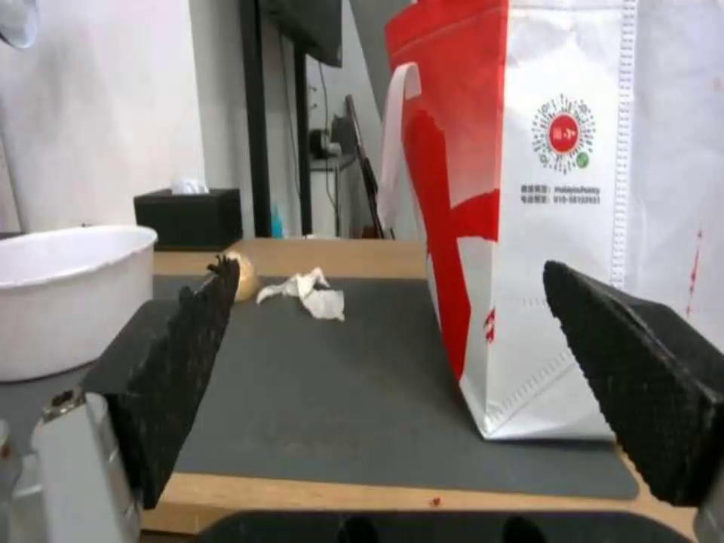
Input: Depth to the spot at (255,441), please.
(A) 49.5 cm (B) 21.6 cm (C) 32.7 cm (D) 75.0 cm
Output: (C) 32.7 cm
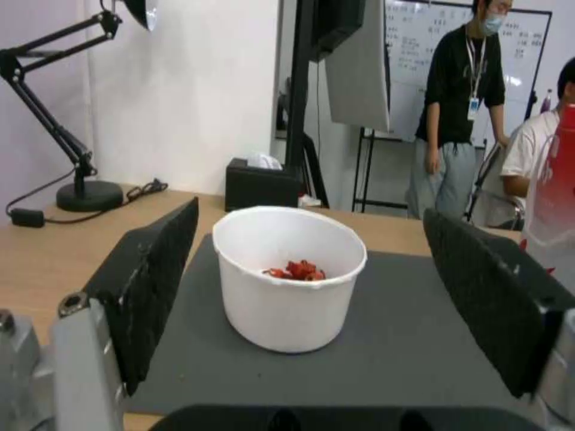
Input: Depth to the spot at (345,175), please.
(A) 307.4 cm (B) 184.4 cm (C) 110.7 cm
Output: (A) 307.4 cm
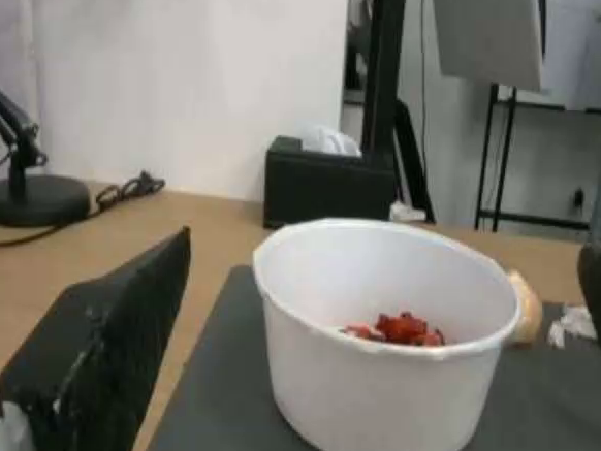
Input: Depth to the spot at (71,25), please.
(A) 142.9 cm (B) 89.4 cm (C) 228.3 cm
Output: (B) 89.4 cm
